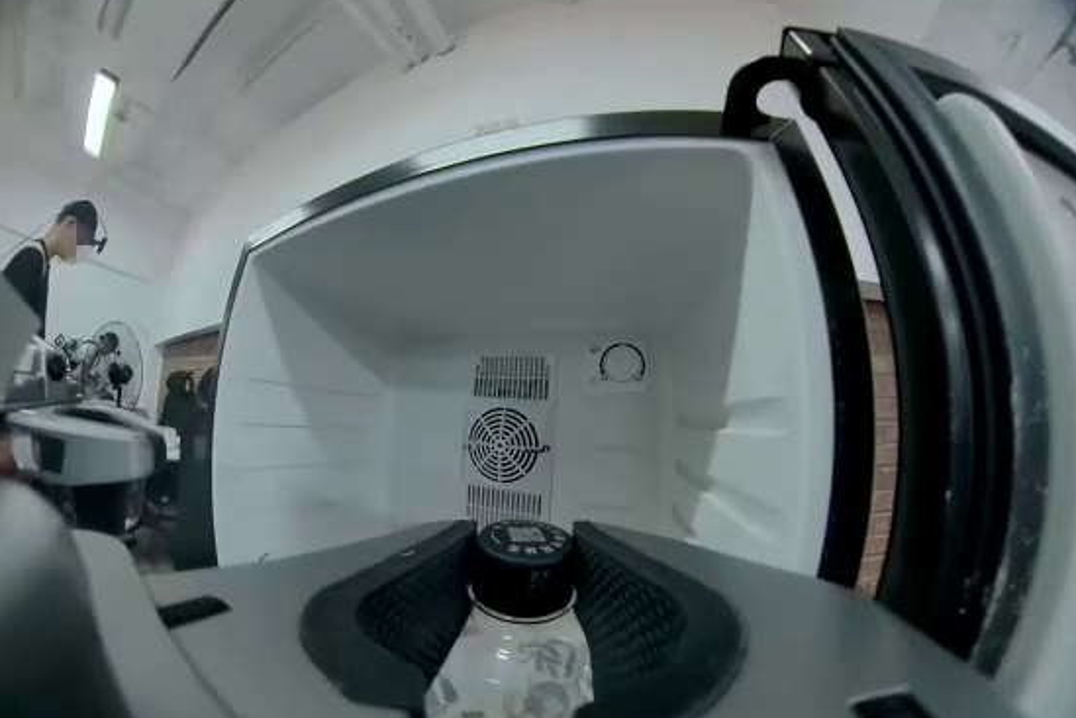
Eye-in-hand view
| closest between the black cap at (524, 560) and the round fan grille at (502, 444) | black cap |
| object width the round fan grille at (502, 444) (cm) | 8 |
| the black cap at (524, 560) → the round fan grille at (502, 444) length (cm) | 23 |
